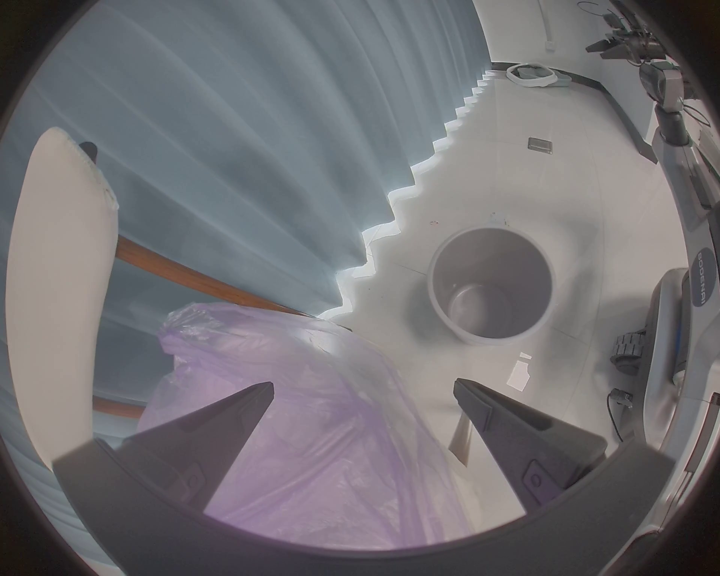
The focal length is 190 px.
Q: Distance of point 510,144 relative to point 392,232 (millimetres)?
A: about 804 millimetres
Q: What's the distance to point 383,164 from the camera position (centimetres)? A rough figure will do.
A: about 77 centimetres
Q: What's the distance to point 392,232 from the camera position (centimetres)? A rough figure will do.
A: about 88 centimetres
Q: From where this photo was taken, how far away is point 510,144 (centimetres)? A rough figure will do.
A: about 68 centimetres
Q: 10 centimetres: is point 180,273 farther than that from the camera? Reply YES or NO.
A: YES
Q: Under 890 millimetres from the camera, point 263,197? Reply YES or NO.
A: YES
